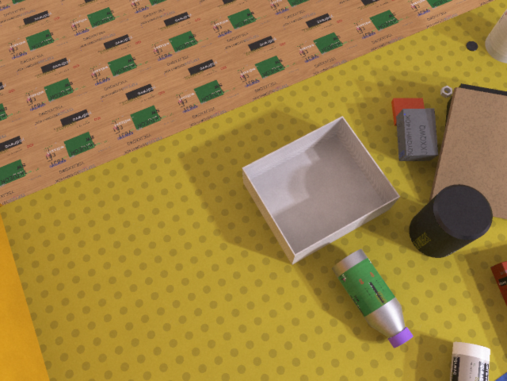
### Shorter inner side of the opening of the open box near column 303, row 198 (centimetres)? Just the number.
14.3

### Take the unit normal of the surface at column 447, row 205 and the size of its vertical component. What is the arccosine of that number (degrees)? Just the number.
0

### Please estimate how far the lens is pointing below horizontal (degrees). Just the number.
69

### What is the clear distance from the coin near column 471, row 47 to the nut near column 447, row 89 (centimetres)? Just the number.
9.3

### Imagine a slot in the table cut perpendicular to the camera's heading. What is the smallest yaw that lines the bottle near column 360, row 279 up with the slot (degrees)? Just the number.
59

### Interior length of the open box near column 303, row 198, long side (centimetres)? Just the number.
16.8

